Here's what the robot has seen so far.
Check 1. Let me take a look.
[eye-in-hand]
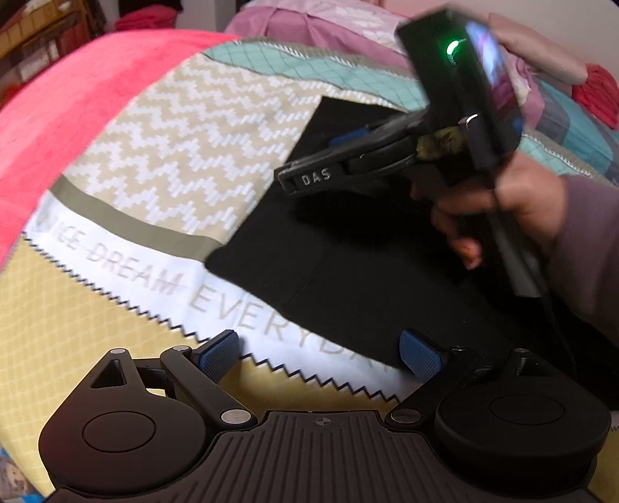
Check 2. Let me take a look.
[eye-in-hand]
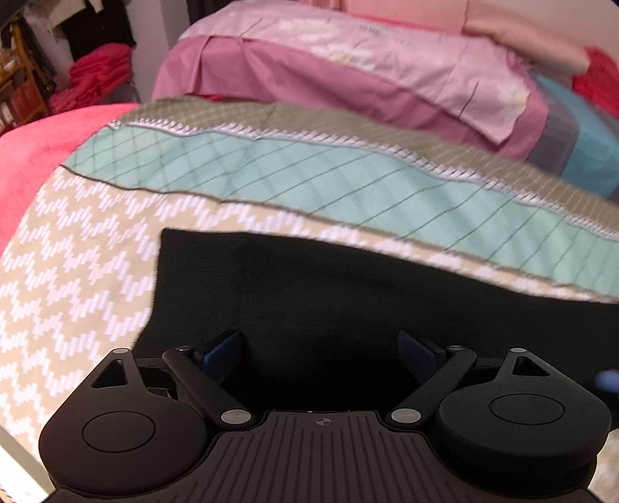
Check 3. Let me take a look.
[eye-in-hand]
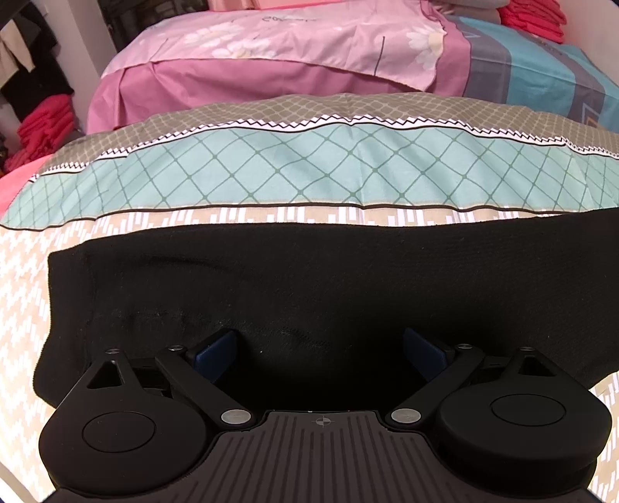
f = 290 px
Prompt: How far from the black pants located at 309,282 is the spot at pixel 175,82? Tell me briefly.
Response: Around 70.4 centimetres, point to point.

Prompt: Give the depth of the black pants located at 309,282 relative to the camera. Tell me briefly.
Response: Roughly 16.2 centimetres from the viewpoint.

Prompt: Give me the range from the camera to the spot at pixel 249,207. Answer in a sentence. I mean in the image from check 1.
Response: Its depth is about 22.5 centimetres.

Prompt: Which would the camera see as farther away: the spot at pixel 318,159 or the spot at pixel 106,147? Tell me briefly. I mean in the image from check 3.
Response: The spot at pixel 106,147, I'd say.

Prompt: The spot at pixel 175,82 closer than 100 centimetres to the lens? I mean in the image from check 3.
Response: Yep.

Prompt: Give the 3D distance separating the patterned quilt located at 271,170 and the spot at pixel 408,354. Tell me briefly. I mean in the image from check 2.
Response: Around 17.8 centimetres.

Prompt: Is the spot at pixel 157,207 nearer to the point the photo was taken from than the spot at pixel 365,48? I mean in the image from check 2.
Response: Yep.

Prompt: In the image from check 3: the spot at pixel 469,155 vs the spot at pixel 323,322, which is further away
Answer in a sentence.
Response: My answer is the spot at pixel 469,155.

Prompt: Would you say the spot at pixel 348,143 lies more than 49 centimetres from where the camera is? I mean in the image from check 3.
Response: Nope.

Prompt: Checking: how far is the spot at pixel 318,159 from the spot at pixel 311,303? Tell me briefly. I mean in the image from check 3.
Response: 11.3 centimetres

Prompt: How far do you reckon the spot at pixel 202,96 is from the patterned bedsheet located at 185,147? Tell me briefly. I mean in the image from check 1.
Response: Roughly 9.7 centimetres in a straight line.

